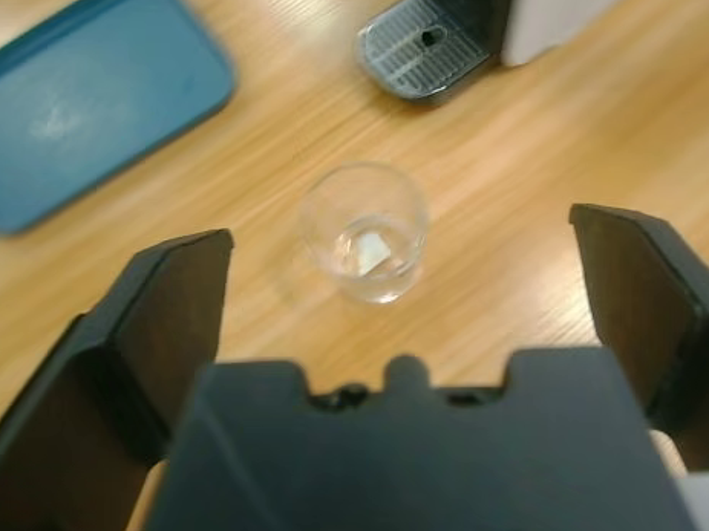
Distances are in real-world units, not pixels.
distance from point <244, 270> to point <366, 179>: 11.3cm
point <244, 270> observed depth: 34.7cm
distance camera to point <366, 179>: 33.2cm
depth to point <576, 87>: 34.6cm
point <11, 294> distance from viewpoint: 36.6cm
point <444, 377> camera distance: 30.7cm
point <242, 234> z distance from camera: 35.4cm
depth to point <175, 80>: 39.7cm
